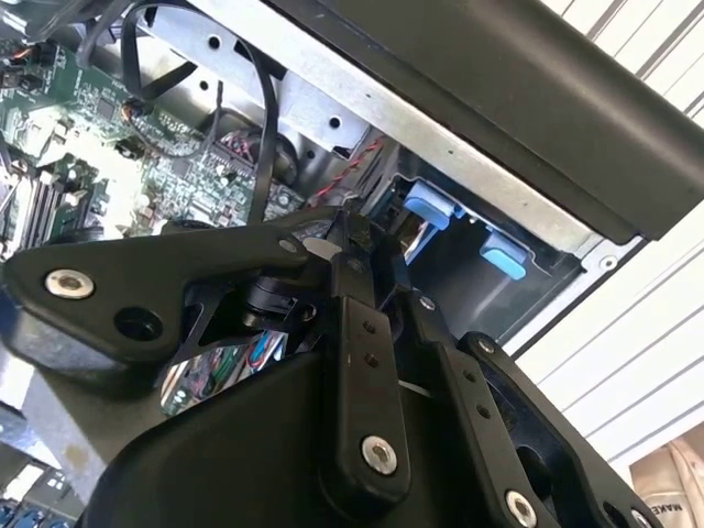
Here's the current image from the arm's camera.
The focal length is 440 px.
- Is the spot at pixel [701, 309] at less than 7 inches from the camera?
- no
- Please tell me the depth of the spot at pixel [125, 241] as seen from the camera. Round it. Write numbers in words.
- three inches
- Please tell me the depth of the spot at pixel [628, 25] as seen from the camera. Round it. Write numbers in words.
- ten inches
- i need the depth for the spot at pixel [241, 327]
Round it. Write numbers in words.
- four inches
